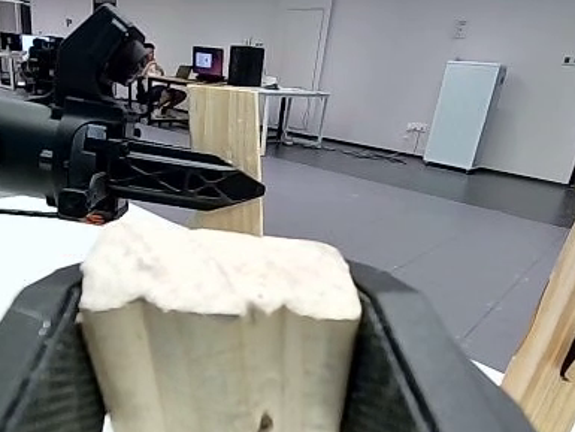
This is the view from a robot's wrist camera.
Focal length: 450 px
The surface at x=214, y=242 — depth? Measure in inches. 3.2
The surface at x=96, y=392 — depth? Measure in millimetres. 73
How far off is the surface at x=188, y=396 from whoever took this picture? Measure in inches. 2.9
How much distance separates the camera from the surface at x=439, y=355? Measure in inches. 2.5
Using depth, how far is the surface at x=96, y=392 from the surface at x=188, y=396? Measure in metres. 0.016
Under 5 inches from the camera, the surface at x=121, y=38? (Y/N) N
